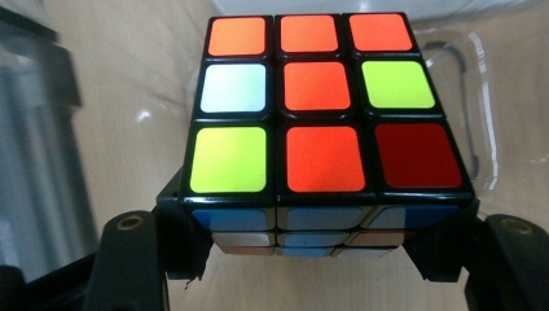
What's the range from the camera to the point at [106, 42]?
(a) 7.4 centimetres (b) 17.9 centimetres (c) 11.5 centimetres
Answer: (b)
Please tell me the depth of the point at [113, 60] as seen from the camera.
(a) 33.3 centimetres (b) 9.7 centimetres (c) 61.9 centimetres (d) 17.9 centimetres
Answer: (d)
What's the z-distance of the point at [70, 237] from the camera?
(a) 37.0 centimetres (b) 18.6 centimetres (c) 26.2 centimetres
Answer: (b)
